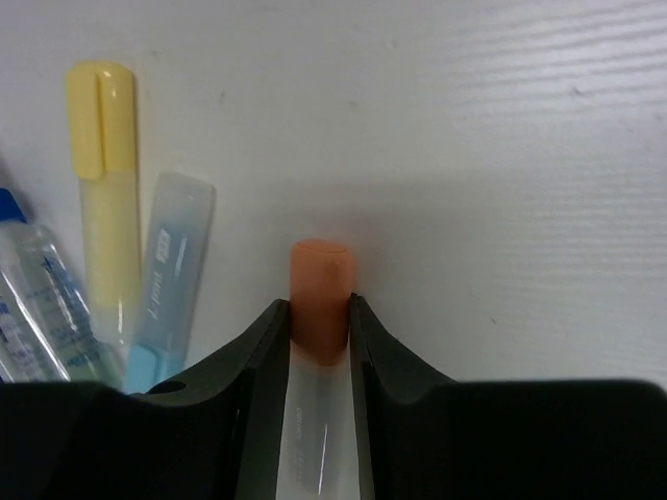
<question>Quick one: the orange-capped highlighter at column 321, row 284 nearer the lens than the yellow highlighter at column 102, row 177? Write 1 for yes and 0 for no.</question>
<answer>1</answer>
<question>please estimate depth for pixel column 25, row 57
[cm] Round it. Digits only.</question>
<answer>18</answer>
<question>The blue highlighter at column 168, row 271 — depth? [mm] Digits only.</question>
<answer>163</answer>
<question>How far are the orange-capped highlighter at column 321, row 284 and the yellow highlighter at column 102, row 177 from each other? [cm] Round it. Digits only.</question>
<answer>10</answer>
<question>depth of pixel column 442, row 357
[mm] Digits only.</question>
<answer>150</answer>
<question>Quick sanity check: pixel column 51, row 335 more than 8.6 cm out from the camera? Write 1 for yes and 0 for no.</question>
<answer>1</answer>
